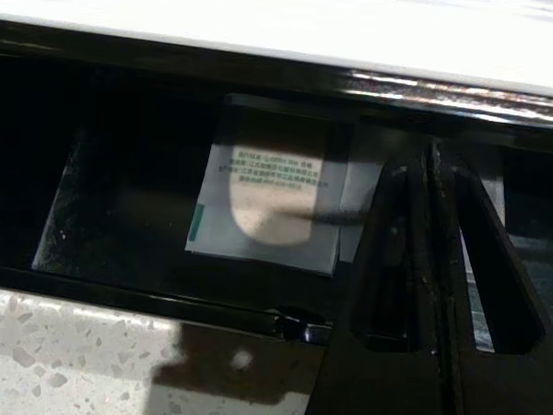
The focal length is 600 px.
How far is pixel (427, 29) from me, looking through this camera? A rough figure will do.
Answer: 11 centimetres
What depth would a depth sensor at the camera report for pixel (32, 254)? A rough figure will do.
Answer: 17 centimetres
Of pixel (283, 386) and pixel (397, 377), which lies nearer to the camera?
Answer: Pixel (397, 377)
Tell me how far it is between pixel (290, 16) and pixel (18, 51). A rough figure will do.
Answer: 5 centimetres
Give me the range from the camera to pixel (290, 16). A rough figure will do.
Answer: 12 centimetres
